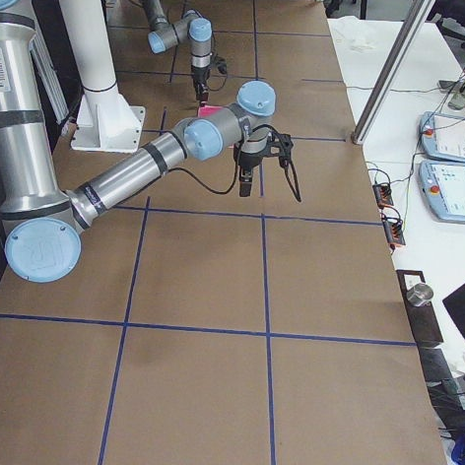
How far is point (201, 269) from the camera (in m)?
1.119
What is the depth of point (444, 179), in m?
1.448
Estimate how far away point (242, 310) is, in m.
1.044
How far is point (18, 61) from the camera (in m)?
0.558
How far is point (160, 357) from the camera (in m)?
0.974
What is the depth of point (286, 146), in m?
0.848
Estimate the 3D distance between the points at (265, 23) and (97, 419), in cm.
201.6
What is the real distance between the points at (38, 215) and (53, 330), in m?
0.539
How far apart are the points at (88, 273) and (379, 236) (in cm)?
94.1
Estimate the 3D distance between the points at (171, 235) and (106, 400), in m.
0.511
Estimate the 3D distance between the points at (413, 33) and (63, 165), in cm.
122.4
